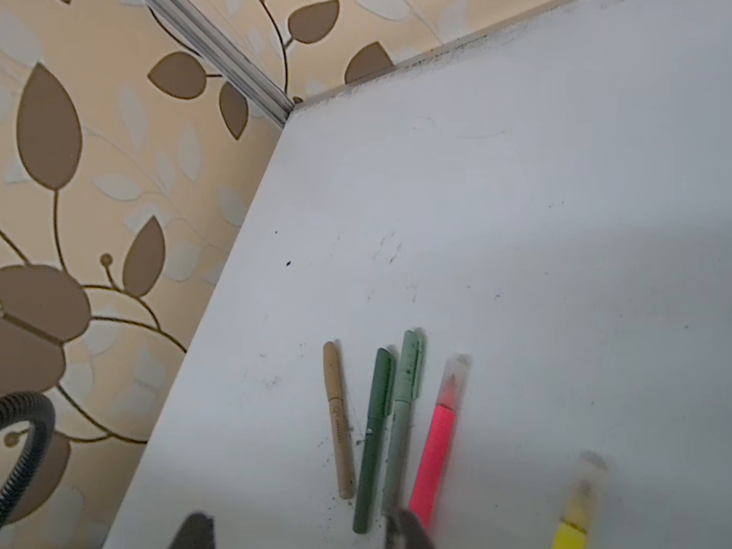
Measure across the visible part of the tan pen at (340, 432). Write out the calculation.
Real size ~ 13.5 cm
Opposite edges: (328, 342), (349, 499)
Size in pixels = sqrt((349 - 328)**2 + (499 - 342)**2) = 158 px
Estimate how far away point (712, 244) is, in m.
0.342
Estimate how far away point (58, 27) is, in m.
0.726
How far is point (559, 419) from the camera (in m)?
0.355
